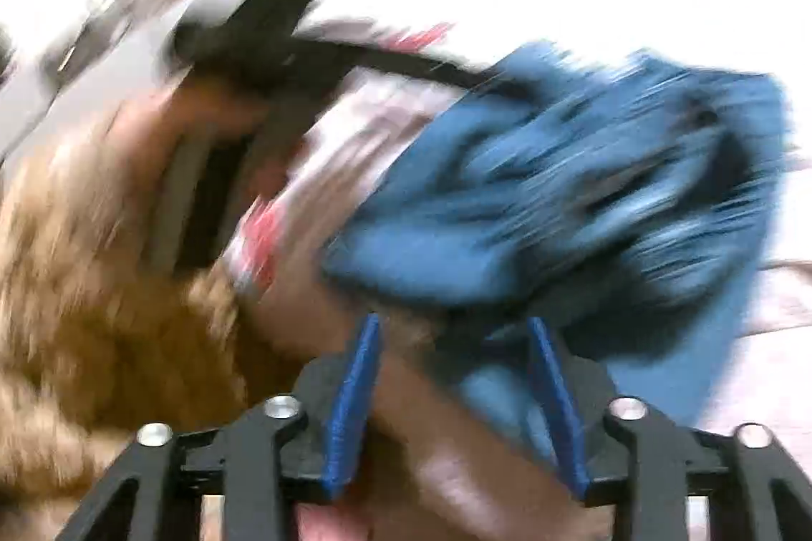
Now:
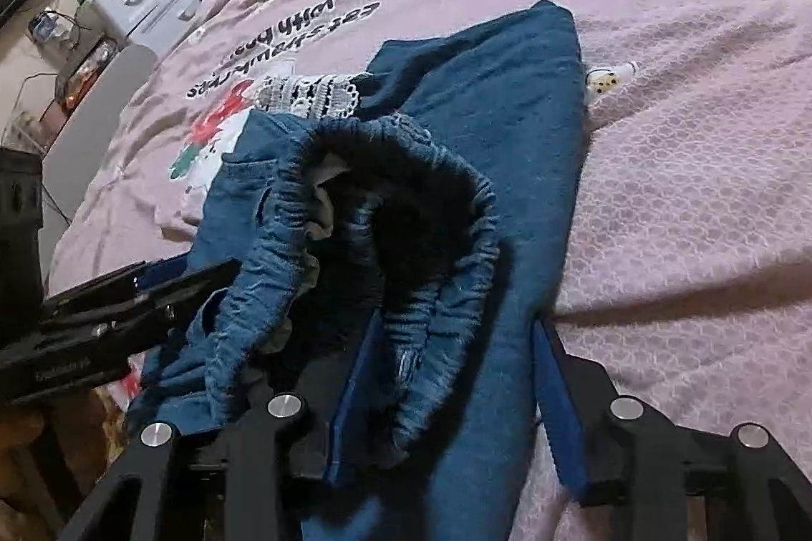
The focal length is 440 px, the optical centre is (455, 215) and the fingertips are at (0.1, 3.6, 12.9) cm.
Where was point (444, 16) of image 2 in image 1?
[677, 43]
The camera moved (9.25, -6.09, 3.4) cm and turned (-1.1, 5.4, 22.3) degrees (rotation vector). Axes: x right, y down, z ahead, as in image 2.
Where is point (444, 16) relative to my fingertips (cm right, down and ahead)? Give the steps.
Match in image 1: (677, 43)
Lens distortion: too large to triangulate
Depth by eye ≈ 25.5 cm
Right of the camera ≈ -0.7 cm
Down from the camera ≈ -12.5 cm
Offset = (right, down, depth) - fingertips = (-0.7, -12.5, 25.5) - (0.1, 3.6, 12.9) = (-0.8, -16.1, 12.6) cm
Between the fingers? no
